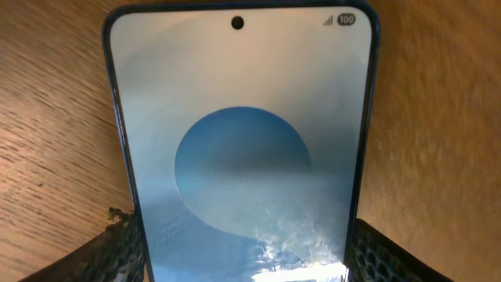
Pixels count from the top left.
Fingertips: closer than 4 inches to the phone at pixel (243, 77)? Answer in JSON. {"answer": true}
